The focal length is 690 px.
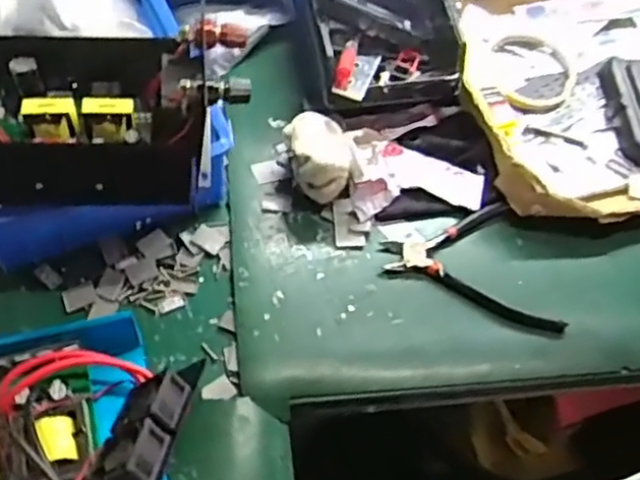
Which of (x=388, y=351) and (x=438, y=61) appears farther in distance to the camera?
(x=438, y=61)

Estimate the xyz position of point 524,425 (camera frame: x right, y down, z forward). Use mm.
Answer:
(309, 282, 1063)

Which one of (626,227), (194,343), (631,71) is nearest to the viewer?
(194,343)

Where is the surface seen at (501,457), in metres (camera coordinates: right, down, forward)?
(0.286, 0.345, 1.106)

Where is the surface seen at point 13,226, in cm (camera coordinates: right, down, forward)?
(-21.8, -1.0, 48.1)

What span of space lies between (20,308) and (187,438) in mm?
168

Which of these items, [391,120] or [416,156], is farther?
[391,120]

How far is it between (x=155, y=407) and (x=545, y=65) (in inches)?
17.94

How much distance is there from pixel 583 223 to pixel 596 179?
4.3 cm

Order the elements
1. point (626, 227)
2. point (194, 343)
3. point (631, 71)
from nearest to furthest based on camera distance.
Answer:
1. point (194, 343)
2. point (626, 227)
3. point (631, 71)

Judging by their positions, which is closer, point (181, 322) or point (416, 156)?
point (181, 322)

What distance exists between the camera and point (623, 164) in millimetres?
589

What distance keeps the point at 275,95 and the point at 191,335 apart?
0.25 metres

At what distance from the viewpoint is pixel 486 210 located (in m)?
0.58

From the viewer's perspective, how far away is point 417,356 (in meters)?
0.53

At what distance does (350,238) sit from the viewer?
569 mm

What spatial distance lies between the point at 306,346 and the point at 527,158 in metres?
0.24

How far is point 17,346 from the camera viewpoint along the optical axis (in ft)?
1.50

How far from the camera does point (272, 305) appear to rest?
0.52 meters

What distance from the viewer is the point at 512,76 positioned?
2.084 ft

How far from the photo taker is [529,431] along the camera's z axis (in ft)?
3.50

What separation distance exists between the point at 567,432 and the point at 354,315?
0.68 metres

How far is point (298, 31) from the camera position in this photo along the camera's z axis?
665 millimetres
